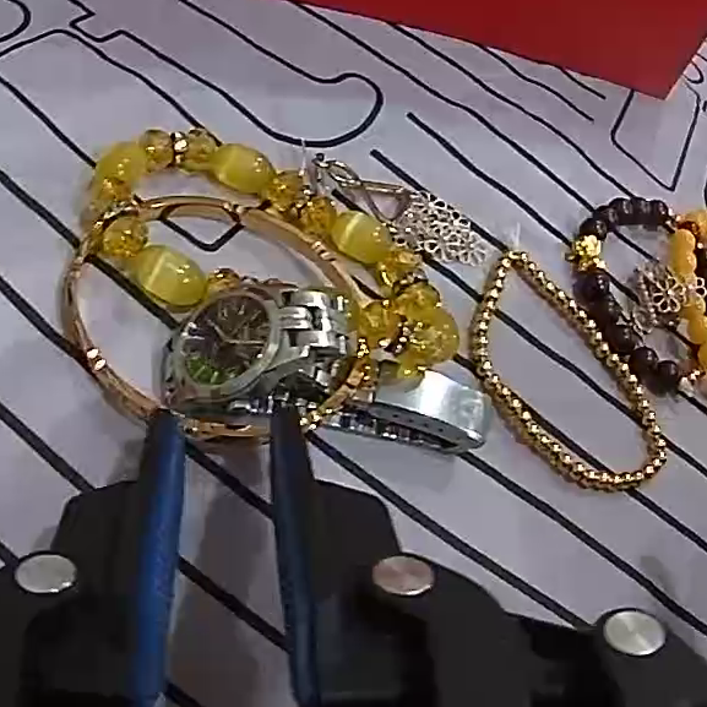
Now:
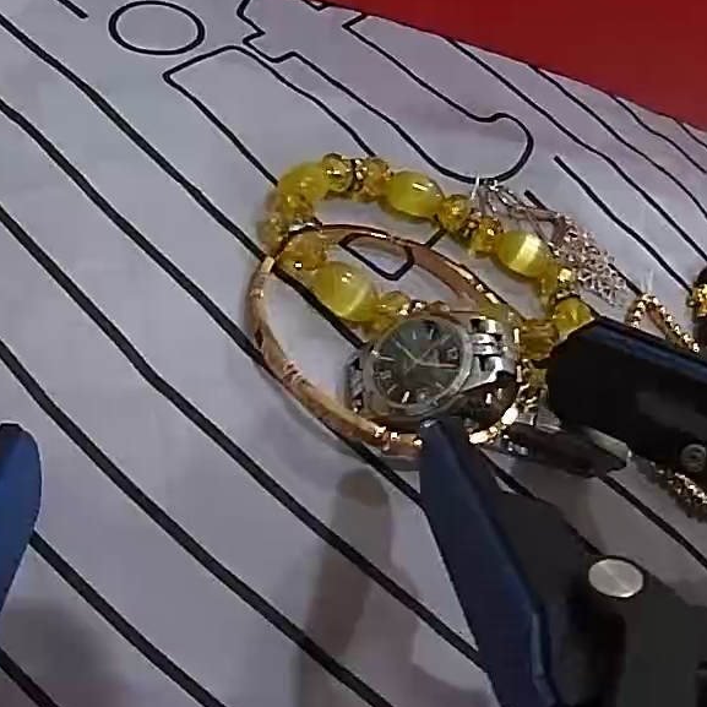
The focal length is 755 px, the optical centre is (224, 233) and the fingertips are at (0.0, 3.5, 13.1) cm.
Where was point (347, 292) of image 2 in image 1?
[163, 273]
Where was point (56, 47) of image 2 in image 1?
out of view
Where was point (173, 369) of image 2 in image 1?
out of view
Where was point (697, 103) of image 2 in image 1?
[584, 49]
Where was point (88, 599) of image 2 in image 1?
out of view
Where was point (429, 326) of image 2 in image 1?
[242, 301]
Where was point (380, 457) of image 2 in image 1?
[190, 440]
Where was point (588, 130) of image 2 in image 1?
[452, 83]
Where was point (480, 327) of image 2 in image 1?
[293, 301]
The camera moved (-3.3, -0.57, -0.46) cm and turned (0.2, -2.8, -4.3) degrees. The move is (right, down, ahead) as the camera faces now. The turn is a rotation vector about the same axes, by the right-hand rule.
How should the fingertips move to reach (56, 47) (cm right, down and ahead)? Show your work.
In image 1: out of view, so can't triangulate
Estimated depth ≈ 18.3 cm
Right of the camera ≈ -4.2 cm
Down from the camera ≈ -4.7 cm
From the fingertips = (right, down, depth) − fingertips = (-4.2, -4.7, 18.3) − (0.0, 3.5, 13.1) = (-4.2, -8.2, 5.2) cm
Between the fingers? no
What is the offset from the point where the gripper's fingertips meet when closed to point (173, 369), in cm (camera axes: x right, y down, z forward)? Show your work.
In image 1: out of view, so can't triangulate
Estimated depth ≈ 14.0 cm
Right of the camera = (x − centre x) × depth ÷ focal length = (173 − 224) × 14.0 ÷ 755 = -0.9 cm
Down from the camera = (y − centre y) × depth ÷ focal length = (369 − 233) × 14.0 ÷ 755 = 2.5 cm
From the fingertips = (right, down, depth) − fingertips = (-0.9, 2.5, 14.0) − (0.0, 3.5, 13.1) = (-0.9, -1.0, 0.9) cm
Between the fingers? maybe
